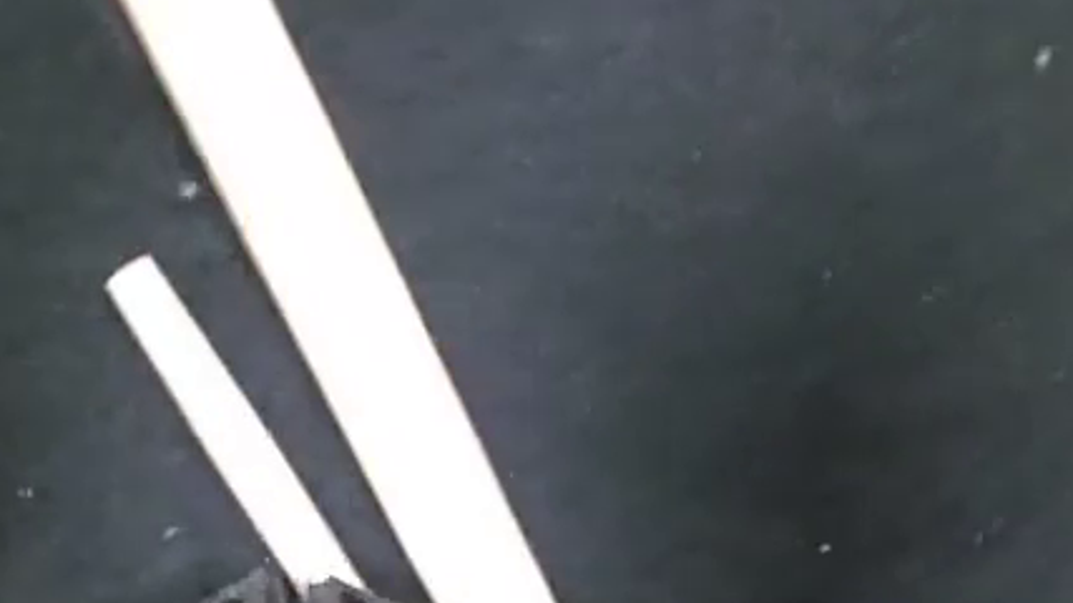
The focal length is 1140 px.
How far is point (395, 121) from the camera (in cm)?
11.7
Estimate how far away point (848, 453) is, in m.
0.135
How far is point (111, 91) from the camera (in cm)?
11.5
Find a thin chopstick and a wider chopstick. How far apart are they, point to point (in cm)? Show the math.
Thin chopstick: at (217, 413), depth ≈ 13.1 cm
Wider chopstick: at (317, 280), depth ≈ 12.4 cm
Difference in the image plane ≈ 1.9 cm
Depth difference = 13.1 - 12.4 = 0.7 cm
Total distance = sqrt(difference in the image plane^2 + depth difference^2) = sqrt(1.9^2 + 0.7^2) = 2.0 cm
